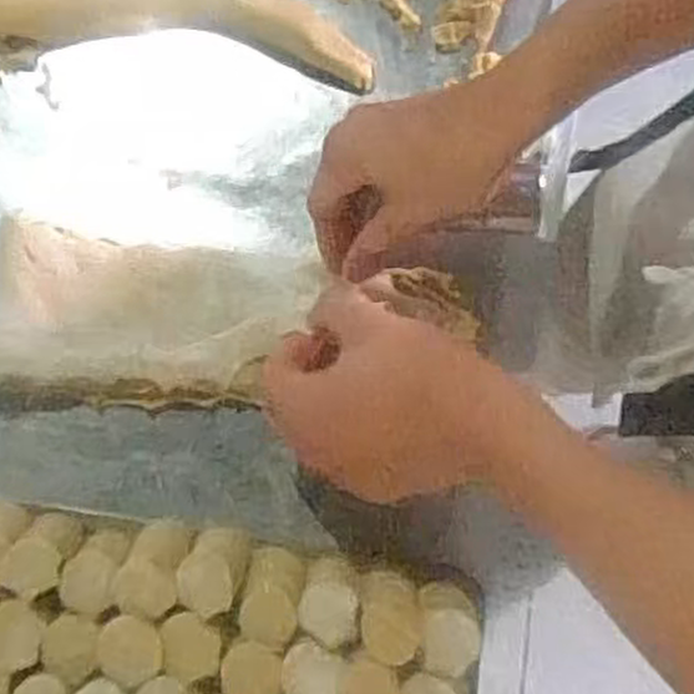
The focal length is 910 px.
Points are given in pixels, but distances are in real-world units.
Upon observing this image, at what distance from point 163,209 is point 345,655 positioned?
0.278m

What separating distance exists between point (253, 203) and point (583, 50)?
239 millimetres

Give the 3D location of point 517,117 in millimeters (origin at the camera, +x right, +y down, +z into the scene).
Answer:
(79, -108, 419)

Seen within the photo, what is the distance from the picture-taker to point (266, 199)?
0.568m

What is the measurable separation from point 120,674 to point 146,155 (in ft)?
0.984

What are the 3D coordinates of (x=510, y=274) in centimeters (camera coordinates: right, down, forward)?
(9.9, -4.7, 56.1)

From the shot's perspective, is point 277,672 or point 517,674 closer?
point 277,672

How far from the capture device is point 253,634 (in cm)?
48.2

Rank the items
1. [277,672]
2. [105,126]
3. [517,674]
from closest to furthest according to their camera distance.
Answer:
[277,672], [105,126], [517,674]

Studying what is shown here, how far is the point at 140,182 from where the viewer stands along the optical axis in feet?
1.863

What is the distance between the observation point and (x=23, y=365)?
0.513m

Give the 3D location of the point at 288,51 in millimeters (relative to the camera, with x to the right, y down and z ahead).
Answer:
(-39, -193, 571)

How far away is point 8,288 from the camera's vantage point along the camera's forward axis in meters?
0.519

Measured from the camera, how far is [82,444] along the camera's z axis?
539 millimetres

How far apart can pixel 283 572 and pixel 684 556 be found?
0.205 meters

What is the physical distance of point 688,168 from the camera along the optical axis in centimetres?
50.0

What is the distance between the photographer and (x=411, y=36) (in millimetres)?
580

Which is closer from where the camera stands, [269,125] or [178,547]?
[178,547]

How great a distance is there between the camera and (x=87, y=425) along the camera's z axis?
541mm

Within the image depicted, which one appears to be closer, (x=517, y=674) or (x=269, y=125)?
(x=269, y=125)

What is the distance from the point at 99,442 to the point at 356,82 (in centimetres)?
27.4

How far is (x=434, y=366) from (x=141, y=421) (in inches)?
7.89

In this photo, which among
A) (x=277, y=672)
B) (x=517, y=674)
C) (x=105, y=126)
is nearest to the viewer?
(x=277, y=672)
